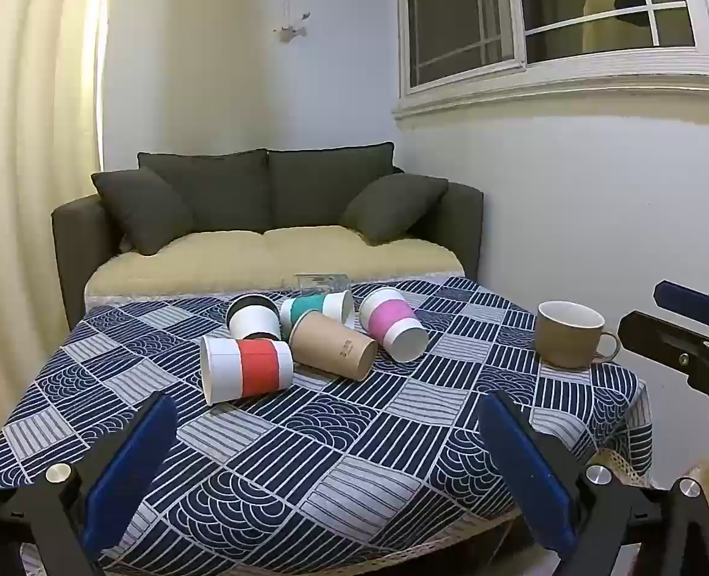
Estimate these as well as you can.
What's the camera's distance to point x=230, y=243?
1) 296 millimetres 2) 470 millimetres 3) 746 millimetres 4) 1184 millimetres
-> 4)
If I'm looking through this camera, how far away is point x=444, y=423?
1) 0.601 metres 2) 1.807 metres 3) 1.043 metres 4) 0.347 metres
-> 4)
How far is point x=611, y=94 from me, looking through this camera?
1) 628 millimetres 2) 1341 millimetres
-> 1)
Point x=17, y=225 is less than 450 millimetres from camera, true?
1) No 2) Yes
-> 1)
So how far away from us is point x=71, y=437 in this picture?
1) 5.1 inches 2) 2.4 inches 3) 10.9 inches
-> 3)
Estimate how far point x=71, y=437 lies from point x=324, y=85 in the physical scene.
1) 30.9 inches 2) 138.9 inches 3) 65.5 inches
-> 3)
